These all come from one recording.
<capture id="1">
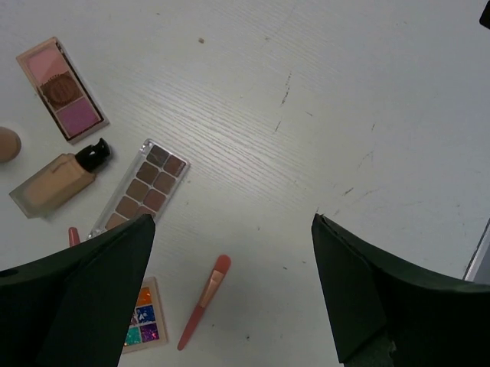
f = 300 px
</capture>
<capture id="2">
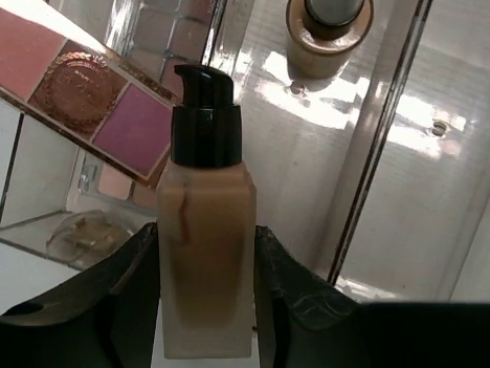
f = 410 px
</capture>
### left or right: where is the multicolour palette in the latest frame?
Left.

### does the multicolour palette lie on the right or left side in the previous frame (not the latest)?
Left.

